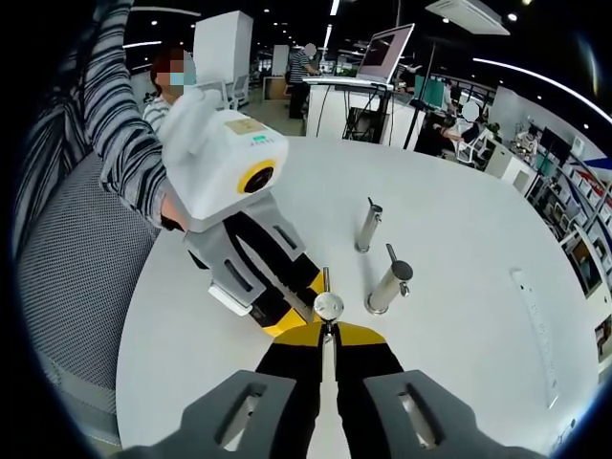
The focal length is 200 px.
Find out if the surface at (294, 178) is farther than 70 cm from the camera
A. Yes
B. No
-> B. No
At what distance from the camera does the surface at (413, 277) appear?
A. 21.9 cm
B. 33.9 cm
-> A. 21.9 cm
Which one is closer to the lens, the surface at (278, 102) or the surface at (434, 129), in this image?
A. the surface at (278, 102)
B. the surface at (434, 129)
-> B. the surface at (434, 129)
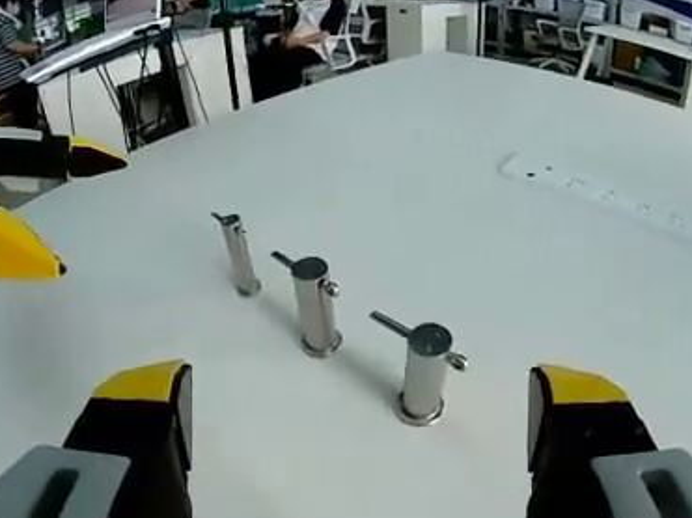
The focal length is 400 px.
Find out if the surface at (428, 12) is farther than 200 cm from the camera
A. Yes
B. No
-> A. Yes
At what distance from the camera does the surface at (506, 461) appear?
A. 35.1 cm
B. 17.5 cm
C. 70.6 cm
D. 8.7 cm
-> B. 17.5 cm
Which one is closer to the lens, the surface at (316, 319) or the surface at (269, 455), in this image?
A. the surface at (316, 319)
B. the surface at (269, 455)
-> B. the surface at (269, 455)
